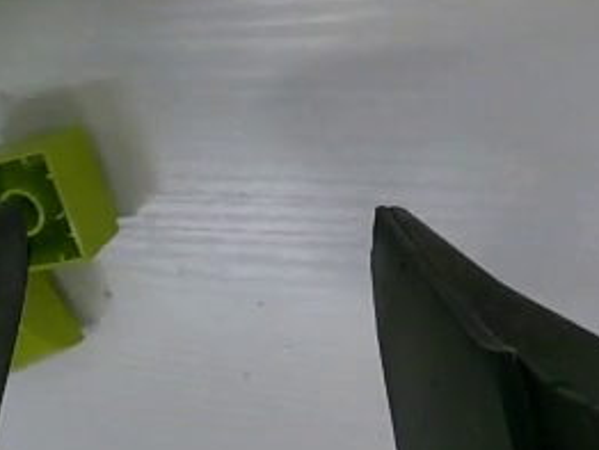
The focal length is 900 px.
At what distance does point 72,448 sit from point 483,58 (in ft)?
0.574

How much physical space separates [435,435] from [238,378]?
0.503ft

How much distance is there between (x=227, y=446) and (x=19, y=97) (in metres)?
0.116

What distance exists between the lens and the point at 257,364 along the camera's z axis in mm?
252

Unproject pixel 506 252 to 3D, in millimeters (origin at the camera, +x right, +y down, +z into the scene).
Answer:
(49, 6, 220)

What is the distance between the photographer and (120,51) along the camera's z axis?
0.734ft

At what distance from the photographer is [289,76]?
0.705 ft

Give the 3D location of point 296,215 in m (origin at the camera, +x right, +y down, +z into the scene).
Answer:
(-0.001, -0.003, 0.230)

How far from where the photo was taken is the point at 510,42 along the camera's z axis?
19.8cm

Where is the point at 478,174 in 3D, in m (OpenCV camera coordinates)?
(0.041, -0.012, 0.213)

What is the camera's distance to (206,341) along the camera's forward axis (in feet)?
0.831

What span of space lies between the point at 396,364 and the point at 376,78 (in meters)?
0.097

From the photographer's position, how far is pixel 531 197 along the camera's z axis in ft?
0.696

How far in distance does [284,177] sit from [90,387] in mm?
96

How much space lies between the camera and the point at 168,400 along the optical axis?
26.6 cm

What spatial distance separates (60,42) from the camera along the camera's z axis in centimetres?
22.7

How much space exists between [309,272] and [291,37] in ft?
0.203

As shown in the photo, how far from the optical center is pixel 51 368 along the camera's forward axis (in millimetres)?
273
